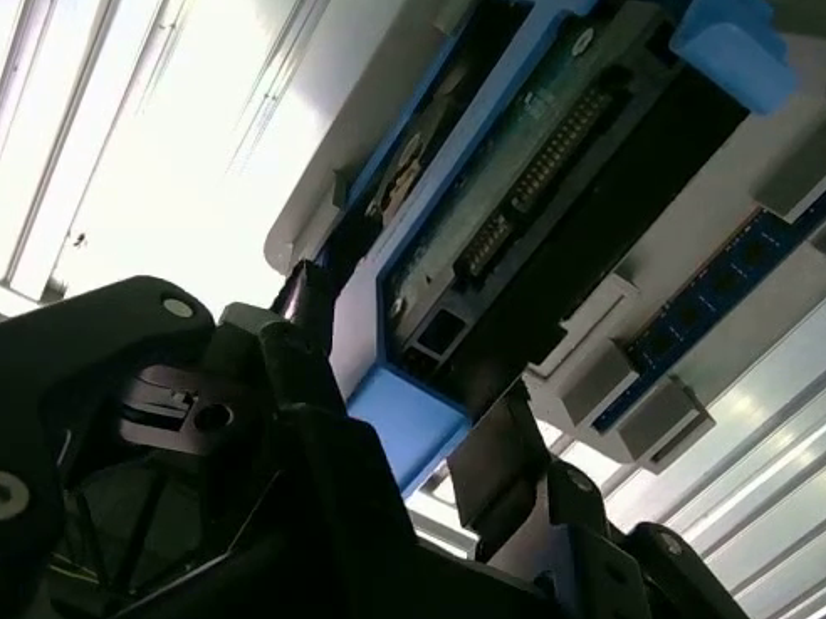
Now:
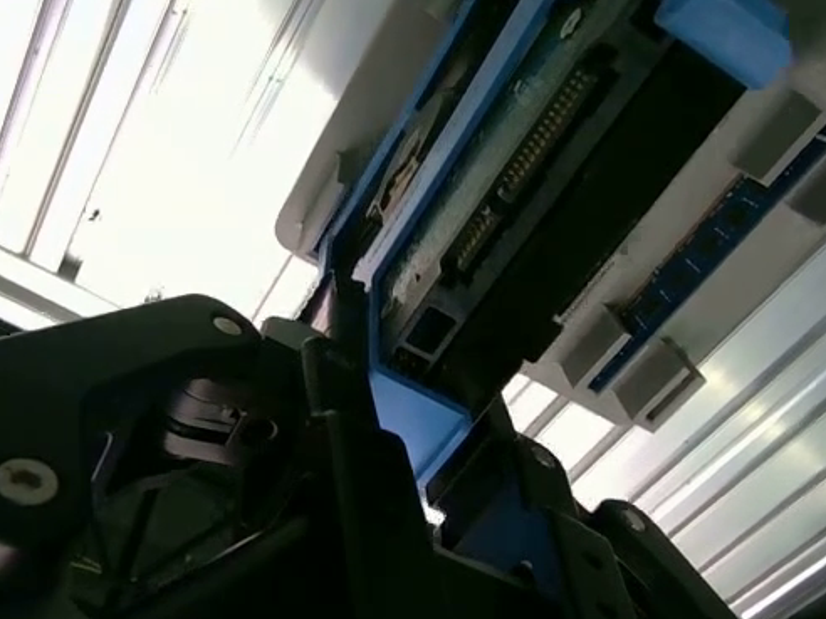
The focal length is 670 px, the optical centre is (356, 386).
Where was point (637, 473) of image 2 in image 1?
[648, 510]
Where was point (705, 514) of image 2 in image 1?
[723, 547]
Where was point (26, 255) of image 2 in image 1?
[6, 282]
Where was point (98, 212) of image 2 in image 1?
[83, 236]
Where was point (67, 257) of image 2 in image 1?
[51, 283]
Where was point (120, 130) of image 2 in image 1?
[104, 151]
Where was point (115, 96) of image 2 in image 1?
[98, 116]
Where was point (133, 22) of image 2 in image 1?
[117, 37]
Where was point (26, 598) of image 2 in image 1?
on the gripper
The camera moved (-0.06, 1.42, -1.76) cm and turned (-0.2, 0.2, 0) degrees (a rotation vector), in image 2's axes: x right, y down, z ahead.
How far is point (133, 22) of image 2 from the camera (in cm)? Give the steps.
In image 1: (117, 37)
Lens distortion: small
Corrected for the turn = (117, 37) rotated by (0.2, -0.2, 0) degrees = (114, 34)
Disparity in x = 114 - 133 = -19 px
Pixels from centre = 114 - 356 = -242 px
Depth = (focal length * move right - pixels from centre * move ahead) / disparity = (670 * (-0.06) - (-242) * (-1.76)) / (-19) = (-40.2 - 425.92) / (-19) = -466.12 / (-19) = 24.5 cm
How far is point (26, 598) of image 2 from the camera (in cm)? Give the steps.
In image 1: it moves with the camera, so can't triangulate
Depth by eye ~ 6.5 cm
